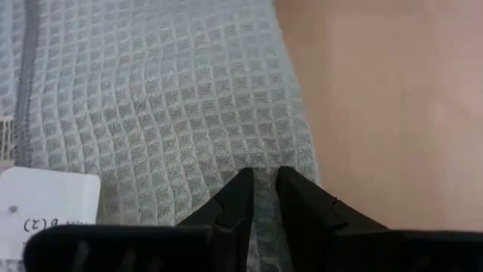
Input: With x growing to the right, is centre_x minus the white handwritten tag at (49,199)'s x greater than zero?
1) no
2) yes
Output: 2) yes
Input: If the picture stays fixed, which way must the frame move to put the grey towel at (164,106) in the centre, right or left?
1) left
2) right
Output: 1) left
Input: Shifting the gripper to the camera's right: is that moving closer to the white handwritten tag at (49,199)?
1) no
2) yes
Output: 1) no
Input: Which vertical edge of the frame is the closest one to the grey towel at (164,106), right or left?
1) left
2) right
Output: 1) left
